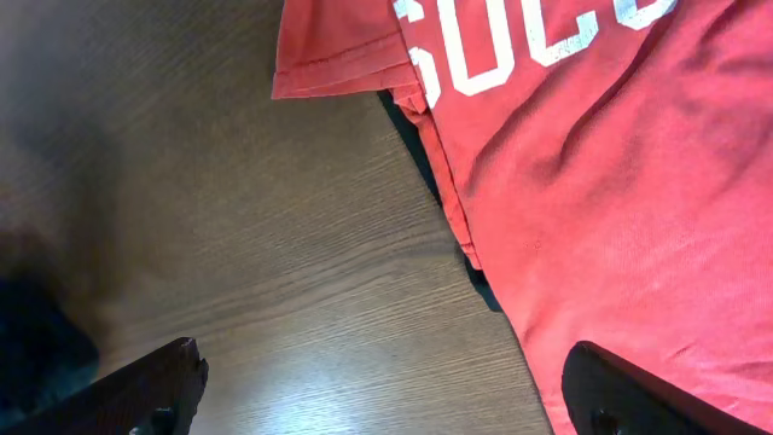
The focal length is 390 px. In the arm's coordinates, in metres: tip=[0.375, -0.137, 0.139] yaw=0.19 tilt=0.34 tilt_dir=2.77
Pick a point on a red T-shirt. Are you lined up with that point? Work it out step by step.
Red T-shirt: pixel (586, 104)
Going straight down, the gripper lands at: (451, 227)
Gap right in the picture ≈ 0.057 m
Gap up in the picture ≈ 0.062 m
Picture right, in the arm's axes = (cos(yaw), sin(yaw)) = (cos(0.19), sin(0.19)) = (0.982, 0.189)
Picture up, in the arm's axes = (-sin(yaw), cos(yaw)) = (-0.189, 0.982)
Move = gap right * picture right + gap up * picture up = 0.057 * (0.982, 0.189) + 0.062 * (-0.189, 0.982) = (0.044, 0.072) m
Goal = tip + move = (0.375, -0.137) + (0.044, 0.072) = (0.419, -0.065) m
Distance to move = sqrt(0.044^2 + 0.072^2) = 0.084 m
Lined up (within 0.02 m)? 0.084 >= 0.02, so no
